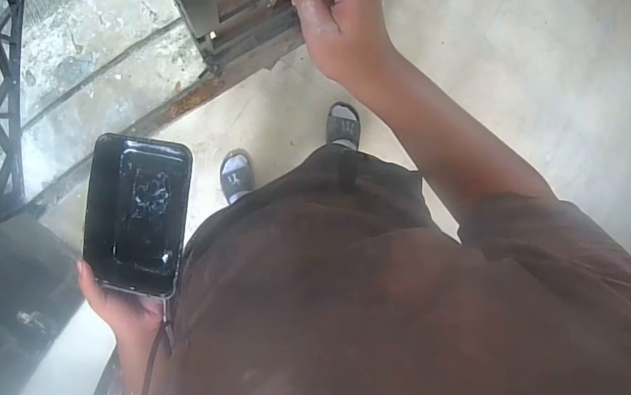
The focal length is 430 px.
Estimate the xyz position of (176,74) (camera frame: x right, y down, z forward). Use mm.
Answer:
(-480, -424, 1389)

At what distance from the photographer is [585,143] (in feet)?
5.77

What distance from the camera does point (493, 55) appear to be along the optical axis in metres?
1.59

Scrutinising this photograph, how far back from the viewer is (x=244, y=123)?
1.45m

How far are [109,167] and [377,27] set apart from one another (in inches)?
12.78

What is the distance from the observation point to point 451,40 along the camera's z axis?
154.3 cm

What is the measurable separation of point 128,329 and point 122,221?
12.9cm

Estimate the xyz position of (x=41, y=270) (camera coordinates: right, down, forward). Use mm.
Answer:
(-822, 233, 1096)

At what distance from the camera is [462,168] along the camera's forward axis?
37.1cm

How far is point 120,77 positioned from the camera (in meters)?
1.37

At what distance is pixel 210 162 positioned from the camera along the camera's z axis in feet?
4.71

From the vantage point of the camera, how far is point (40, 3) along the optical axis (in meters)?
1.36

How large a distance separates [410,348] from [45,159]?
5.155 feet

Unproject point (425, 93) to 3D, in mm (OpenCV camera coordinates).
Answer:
(95, -88, 354)

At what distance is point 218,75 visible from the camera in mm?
1469

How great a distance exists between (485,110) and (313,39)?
149.7 cm

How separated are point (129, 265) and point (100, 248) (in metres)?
0.04
